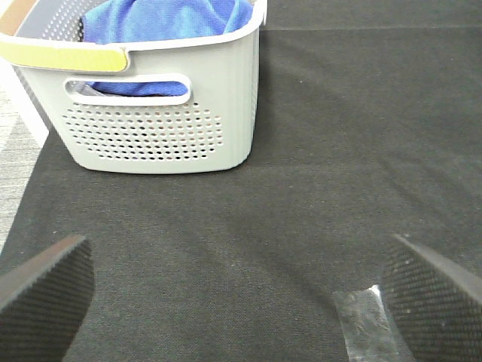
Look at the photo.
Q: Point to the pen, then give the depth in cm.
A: Not visible
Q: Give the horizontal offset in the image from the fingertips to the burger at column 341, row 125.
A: No burger visible
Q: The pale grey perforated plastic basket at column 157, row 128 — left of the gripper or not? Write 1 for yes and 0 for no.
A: 1
